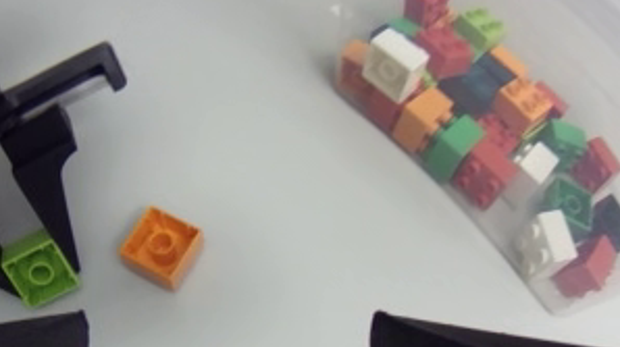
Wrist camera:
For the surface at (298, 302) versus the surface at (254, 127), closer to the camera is the surface at (298, 302).
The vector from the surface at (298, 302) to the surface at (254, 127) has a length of 0.126 m.
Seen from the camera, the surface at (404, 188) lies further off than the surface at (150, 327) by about 0.070 m.
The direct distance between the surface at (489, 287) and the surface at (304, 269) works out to 0.125 m.
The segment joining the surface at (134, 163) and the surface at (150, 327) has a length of 0.113 m.
